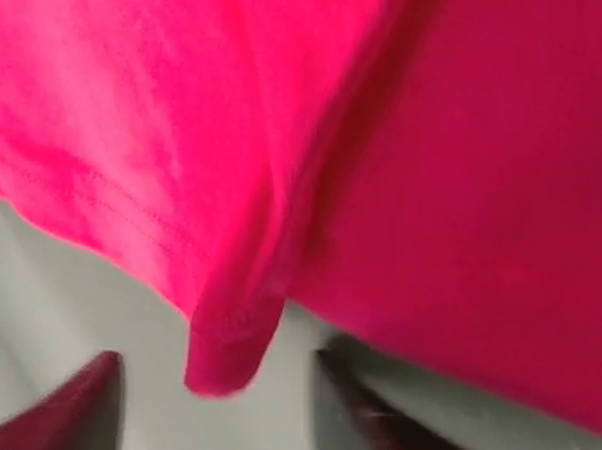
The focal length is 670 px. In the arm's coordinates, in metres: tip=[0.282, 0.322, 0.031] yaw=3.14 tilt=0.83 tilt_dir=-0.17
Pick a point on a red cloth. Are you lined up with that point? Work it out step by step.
Red cloth: pixel (492, 148)
Going straight down, the gripper lands at: (270, 324)
Error right in the picture: about 0.042 m
Error up in the picture: about 0.071 m
Picture right, in the arm's axes = (cos(yaw), sin(yaw)) = (cos(3.14), sin(3.14)) = (-1.000, 0.002)
Picture up, in the arm's axes = (-sin(yaw), cos(yaw)) = (-0.002, -1.000)
Move = error right * picture right + error up * picture up = 0.042 * (-1.000, 0.002) + 0.071 * (-0.002, -1.000) = (-0.042, -0.071) m
New position = tip + move = (0.282, 0.322) + (-0.042, -0.071) = (0.240, 0.251) m
Distance to move = sqrt((-0.042)^2 + (-0.071)^2) = 0.082 m
Lined up (within 0.02 m)? 0.082 >= 0.02, so no
